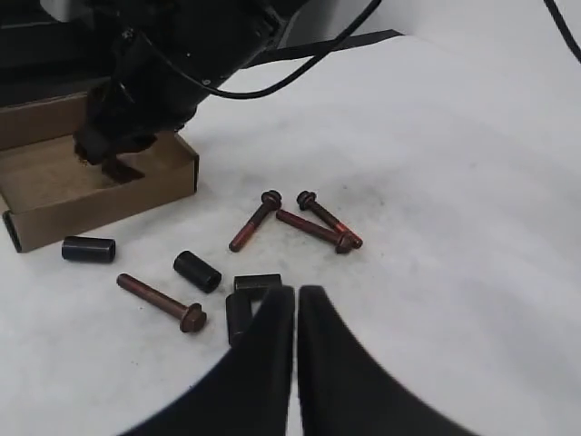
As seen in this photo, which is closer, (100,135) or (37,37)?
(100,135)

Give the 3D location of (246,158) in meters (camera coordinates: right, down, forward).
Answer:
(-0.047, -0.042, 0.469)

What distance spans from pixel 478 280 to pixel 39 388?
0.318 meters

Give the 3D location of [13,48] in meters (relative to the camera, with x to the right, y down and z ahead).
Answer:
(-1.229, -0.663, 2.000)

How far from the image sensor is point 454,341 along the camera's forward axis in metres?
0.316

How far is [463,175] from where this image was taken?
1.607 feet

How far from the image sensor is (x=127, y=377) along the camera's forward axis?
0.268 meters

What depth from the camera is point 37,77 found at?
1924 millimetres

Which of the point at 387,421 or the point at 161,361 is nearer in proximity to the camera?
the point at 387,421

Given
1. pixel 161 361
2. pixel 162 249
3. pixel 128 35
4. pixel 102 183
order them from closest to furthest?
pixel 161 361 < pixel 128 35 < pixel 162 249 < pixel 102 183

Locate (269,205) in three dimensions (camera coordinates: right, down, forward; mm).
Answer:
(-20, 6, 396)

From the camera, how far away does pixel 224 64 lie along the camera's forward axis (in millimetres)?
298

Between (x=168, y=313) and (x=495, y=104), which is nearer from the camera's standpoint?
(x=168, y=313)

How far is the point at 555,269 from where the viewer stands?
1.267 ft

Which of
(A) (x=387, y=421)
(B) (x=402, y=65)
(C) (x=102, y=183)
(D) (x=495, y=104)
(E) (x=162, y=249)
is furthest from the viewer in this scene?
(B) (x=402, y=65)

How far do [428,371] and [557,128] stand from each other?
463 millimetres

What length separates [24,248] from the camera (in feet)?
1.087

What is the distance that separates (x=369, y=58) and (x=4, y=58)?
5.973 ft

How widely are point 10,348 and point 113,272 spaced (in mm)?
77

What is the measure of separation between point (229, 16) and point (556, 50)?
62.0 cm

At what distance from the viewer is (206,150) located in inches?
18.61

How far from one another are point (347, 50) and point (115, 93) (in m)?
0.531

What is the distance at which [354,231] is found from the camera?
15.63 inches
